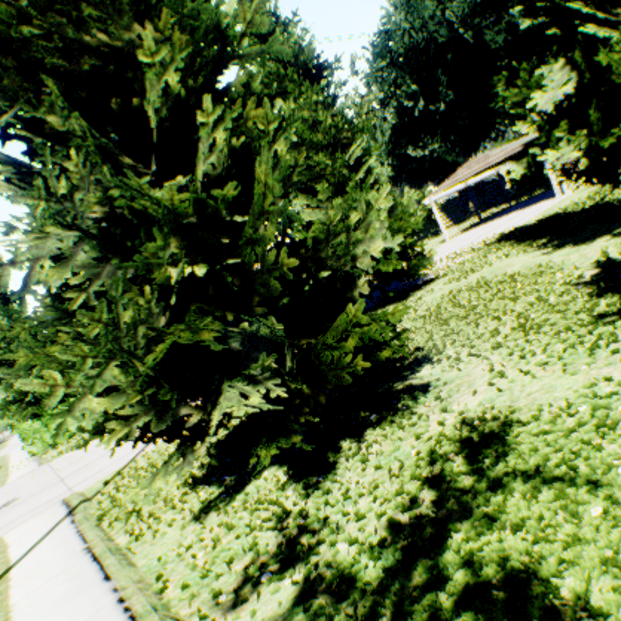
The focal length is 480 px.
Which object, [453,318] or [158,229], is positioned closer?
[158,229]

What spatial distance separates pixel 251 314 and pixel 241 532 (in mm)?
2636

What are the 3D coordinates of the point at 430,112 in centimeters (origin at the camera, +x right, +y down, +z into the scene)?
(1147, -1856, 4649)

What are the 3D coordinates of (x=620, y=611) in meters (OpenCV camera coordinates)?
(1.76, 1.71, 2.46)

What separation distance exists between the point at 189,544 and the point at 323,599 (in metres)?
2.73

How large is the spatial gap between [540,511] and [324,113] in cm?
1496

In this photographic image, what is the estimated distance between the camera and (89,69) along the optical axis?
5876 mm

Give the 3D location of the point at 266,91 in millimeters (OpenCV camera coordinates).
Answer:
(-1442, -7410, 17202)

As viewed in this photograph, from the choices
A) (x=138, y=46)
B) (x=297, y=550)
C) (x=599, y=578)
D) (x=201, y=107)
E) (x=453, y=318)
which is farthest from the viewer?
(x=453, y=318)

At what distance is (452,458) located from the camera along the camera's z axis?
4987 mm

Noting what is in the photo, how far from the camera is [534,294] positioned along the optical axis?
9662 mm

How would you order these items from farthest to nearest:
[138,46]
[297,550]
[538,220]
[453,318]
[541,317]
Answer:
[538,220] → [453,318] → [541,317] → [138,46] → [297,550]

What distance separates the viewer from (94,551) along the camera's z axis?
281 inches

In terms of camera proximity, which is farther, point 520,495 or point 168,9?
point 168,9

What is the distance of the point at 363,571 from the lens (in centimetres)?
386

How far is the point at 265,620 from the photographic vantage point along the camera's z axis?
3847 mm

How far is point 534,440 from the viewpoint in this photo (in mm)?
4532

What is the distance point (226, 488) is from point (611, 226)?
40.8ft

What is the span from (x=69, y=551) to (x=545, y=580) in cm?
765

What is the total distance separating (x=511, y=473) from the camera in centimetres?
412

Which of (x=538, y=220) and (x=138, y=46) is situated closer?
(x=138, y=46)

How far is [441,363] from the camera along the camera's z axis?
27.6 feet

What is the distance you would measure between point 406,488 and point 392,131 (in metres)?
48.3
